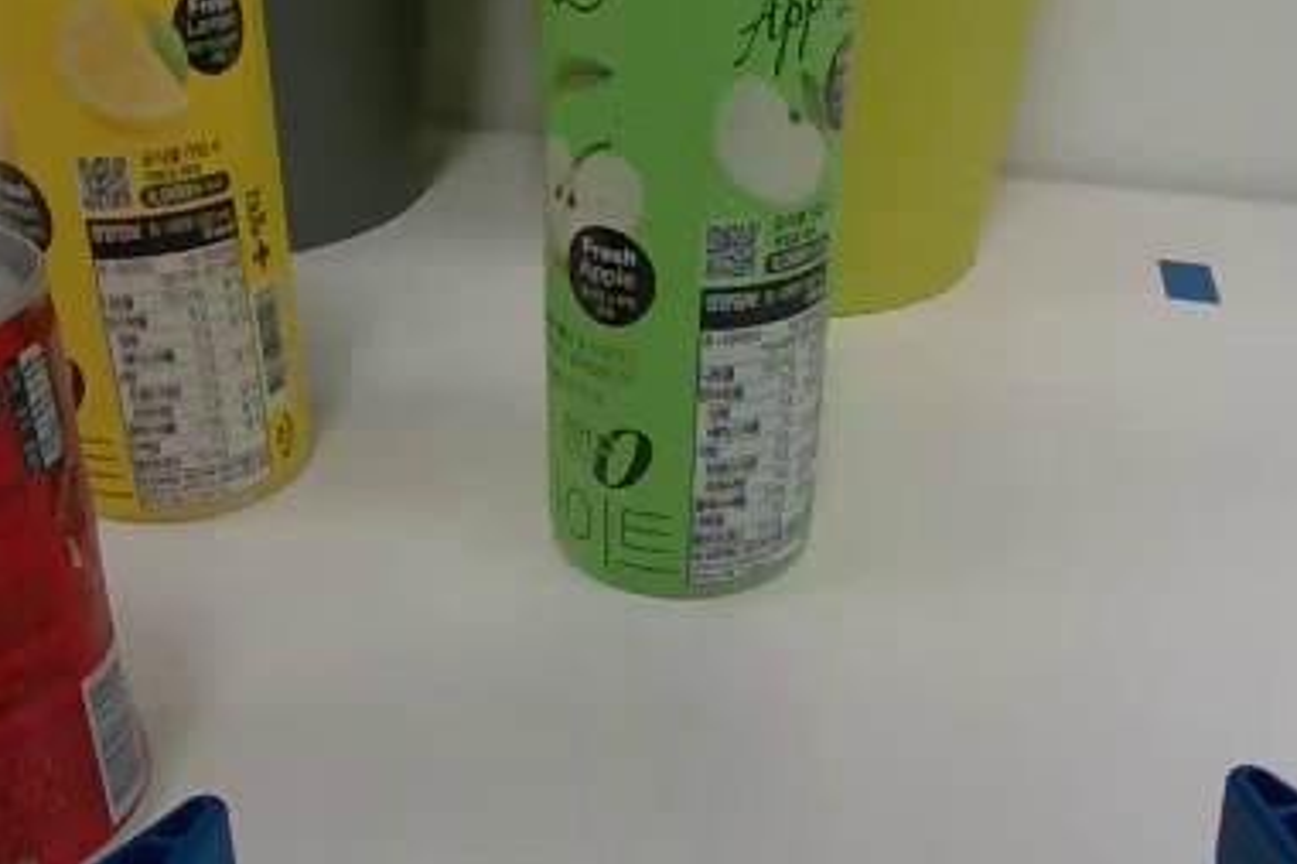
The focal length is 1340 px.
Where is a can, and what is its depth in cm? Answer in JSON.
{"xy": [11, 568], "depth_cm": 20.0}
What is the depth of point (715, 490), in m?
0.292
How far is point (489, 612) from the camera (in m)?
0.302
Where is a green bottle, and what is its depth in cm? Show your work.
Position in the image: (694, 97)
Opposite edges: (540, 64), (848, 64)
Size in the image = 848 − 540 = 308 px
Real size ≈ 6.0 cm
Depth = focal length × real size ÷ size in the image = 1340 × 6.0 ÷ 308 = 26.1 cm
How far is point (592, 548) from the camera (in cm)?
30.8
